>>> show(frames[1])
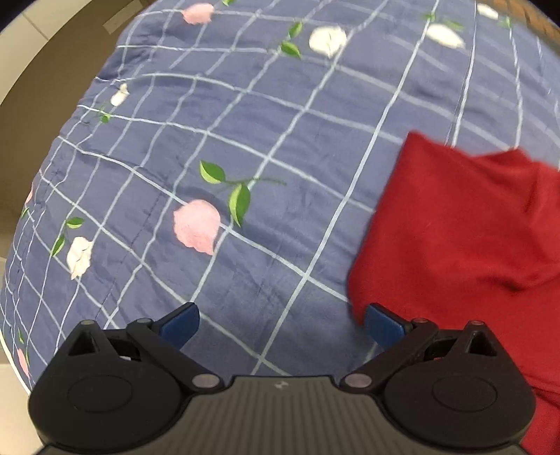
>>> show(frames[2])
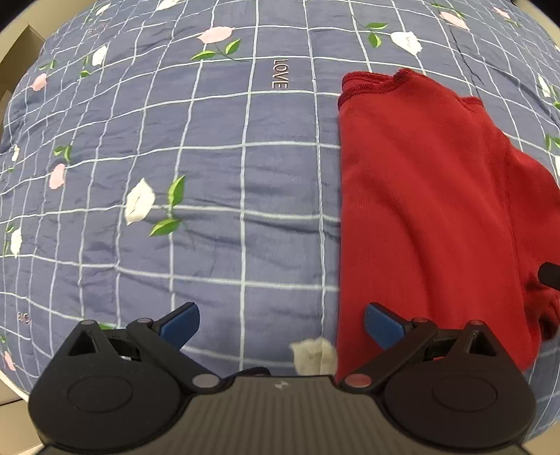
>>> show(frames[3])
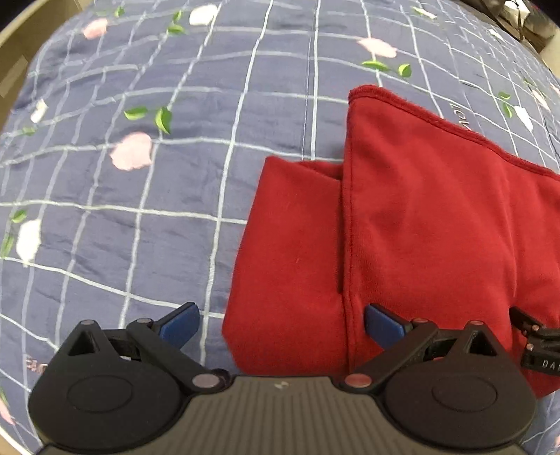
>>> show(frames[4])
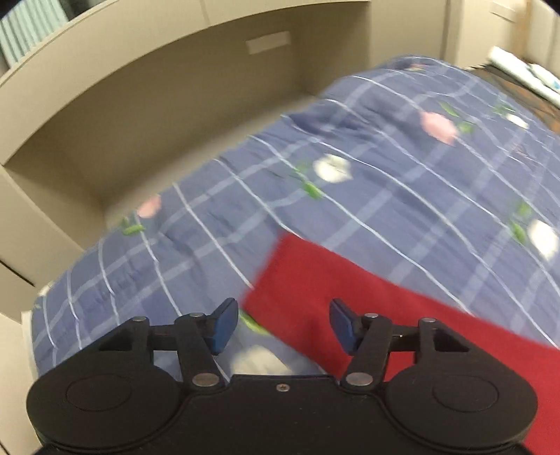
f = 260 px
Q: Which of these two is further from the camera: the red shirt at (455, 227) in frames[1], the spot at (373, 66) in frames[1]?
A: Looks like the spot at (373, 66) in frames[1].
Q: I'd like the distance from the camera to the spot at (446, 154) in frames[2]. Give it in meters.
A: About 0.165m.
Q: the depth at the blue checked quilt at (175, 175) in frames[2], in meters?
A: About 0.236m from the camera.
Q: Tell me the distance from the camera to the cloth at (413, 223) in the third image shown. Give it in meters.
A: Depth: 0.149m.
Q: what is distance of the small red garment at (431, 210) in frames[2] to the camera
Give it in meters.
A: 0.167m or so.
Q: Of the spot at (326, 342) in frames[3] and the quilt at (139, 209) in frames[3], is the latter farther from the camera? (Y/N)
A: Y
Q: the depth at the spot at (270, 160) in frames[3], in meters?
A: Roughly 0.176m from the viewpoint.
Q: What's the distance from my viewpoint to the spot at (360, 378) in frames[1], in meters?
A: That's 0.061m.
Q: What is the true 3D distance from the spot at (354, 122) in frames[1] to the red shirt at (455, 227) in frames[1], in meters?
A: I'd say 0.121m.
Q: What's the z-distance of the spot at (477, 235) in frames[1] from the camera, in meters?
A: Somewhere near 0.153m.
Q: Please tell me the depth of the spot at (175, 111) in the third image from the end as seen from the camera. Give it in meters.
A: The depth is 0.250m.
